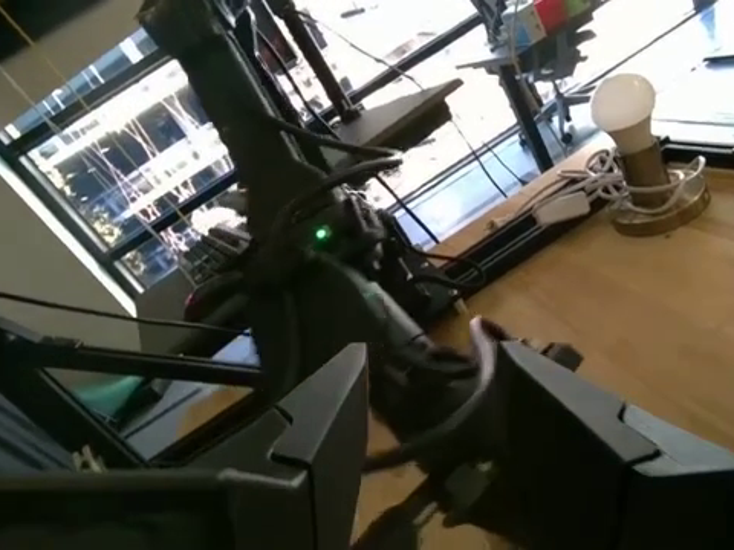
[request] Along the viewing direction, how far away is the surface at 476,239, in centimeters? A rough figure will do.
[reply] 66 centimeters
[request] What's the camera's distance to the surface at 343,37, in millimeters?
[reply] 3200 millimeters
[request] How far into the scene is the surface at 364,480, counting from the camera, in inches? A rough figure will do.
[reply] 17 inches
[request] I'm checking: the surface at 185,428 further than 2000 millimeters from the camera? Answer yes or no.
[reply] No
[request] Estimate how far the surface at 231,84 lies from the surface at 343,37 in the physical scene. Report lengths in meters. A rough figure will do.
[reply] 3.19 meters
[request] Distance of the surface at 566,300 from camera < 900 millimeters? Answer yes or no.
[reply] Yes
